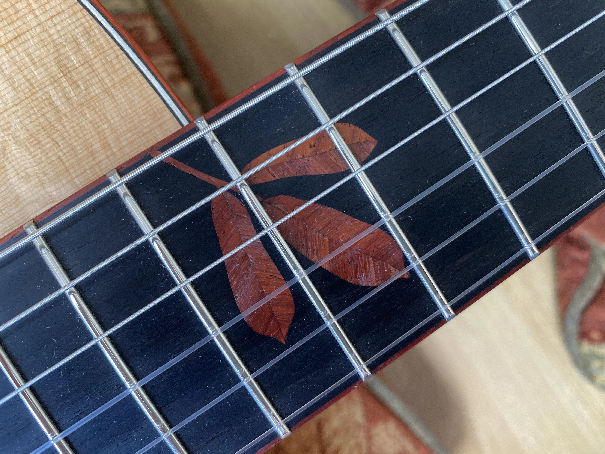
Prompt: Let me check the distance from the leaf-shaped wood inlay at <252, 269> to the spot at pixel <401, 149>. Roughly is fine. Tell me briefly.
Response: Around 4 cm, point to point.

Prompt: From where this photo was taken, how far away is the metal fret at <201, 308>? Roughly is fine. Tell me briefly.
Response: Looks like 9 cm.

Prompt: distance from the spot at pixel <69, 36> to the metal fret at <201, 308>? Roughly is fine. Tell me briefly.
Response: Straight line: 7 cm.

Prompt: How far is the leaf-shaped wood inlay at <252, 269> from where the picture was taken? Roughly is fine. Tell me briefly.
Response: It's 9 cm away.

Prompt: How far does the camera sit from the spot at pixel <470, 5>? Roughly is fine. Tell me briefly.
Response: The camera is 9 cm from the spot at pixel <470, 5>.

